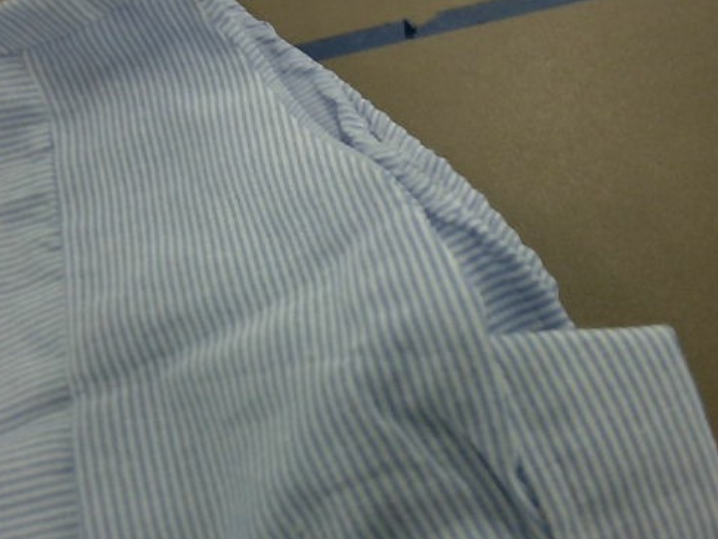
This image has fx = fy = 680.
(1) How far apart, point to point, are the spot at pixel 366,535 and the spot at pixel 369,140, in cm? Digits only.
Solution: 10.7
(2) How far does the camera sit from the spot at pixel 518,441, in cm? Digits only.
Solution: 14.9
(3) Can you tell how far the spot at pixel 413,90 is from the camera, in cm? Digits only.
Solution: 22.2
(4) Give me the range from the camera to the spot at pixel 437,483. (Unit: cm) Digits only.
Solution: 14.3
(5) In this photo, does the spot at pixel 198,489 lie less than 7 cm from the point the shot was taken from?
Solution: No
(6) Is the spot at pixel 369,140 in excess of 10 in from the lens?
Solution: No
